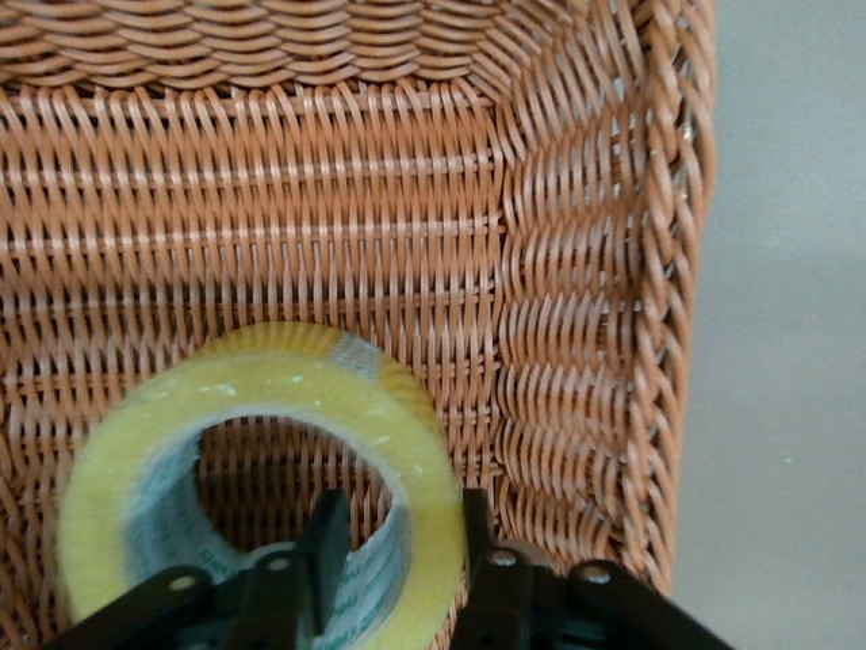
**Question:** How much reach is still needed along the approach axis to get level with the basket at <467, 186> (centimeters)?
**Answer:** Something like 2.6 centimeters.

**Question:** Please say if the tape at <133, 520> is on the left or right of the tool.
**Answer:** I'm going with left.

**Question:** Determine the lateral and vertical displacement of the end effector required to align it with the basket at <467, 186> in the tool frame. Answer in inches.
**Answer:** Move the gripper 0.9 inches right and 4.1 inches up.

